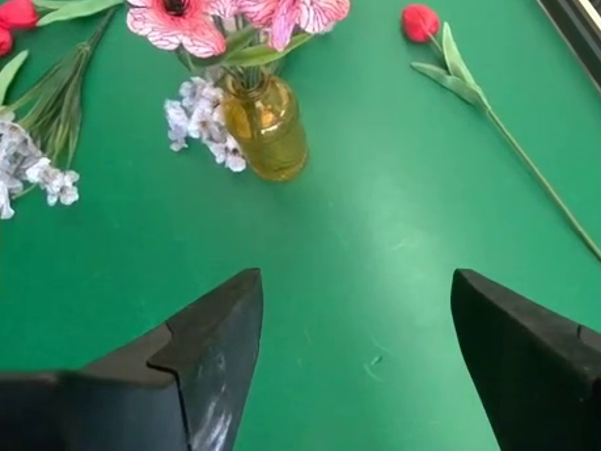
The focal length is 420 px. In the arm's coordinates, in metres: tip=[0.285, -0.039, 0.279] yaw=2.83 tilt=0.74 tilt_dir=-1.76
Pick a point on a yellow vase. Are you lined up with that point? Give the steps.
Yellow vase: pixel (263, 130)
Going straight down, the gripper lands at: (369, 357)
Offset right in the image ≈ -0.077 m
Offset up in the image ≈ 0.172 m
Image right, in the arm's axes = (cos(yaw), sin(yaw)) = (cos(2.83), sin(2.83)) = (-0.952, 0.307)
Image up, in the arm's axes = (-sin(yaw), cos(yaw)) = (-0.307, -0.952)
Move = offset right × image right + offset up × image up = -0.077 × (-0.952, 0.307) + 0.172 × (-0.307, -0.952) = (0.020, -0.187) m
Goal = tip + move = (0.285, -0.039) + (0.020, -0.187) = (0.305, -0.226) m
Distance to move = √(0.020² + (-0.187)²) = 0.188 m
Lined up (within 0.02 m)? 0.188 ≥ 0.02, so no
